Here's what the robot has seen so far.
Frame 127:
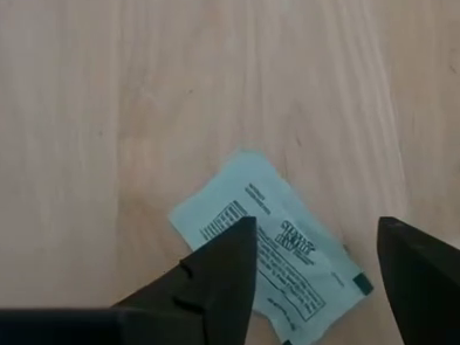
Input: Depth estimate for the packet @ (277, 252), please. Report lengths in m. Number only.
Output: 0.117
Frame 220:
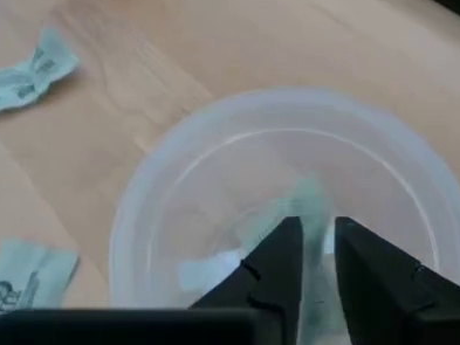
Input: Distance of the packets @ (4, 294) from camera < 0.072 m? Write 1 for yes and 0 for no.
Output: 0
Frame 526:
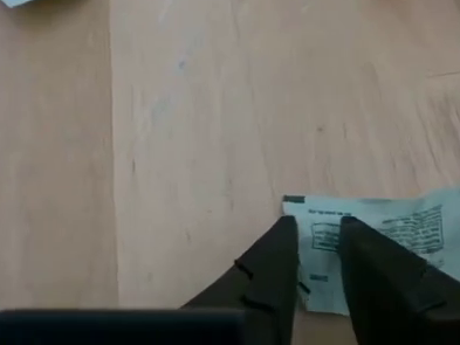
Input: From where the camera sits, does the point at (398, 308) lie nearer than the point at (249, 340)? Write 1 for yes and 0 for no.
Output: 0
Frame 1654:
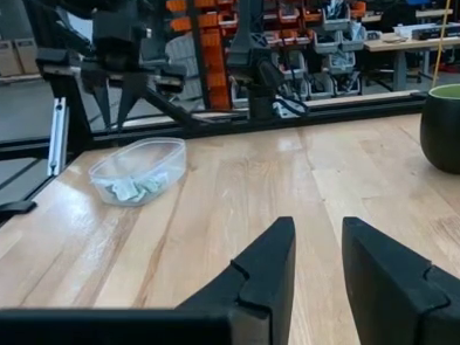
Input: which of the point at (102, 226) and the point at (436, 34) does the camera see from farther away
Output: point at (436, 34)
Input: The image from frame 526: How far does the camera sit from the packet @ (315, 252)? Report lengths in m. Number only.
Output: 0.091
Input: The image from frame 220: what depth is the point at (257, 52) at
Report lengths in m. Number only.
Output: 0.220
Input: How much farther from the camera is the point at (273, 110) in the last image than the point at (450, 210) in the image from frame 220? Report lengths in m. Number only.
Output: 0.615
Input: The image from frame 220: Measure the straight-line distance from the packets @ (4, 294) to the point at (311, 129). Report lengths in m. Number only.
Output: 0.137
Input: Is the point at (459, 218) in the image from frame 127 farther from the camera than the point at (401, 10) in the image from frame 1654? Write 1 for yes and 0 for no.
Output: 0
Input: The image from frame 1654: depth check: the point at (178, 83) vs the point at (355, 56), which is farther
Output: point at (355, 56)
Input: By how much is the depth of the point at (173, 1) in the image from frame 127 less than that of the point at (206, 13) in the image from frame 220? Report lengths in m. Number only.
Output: 0.101
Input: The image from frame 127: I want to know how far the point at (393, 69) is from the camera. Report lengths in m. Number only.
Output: 0.132
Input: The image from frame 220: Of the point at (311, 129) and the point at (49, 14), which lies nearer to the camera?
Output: point at (311, 129)
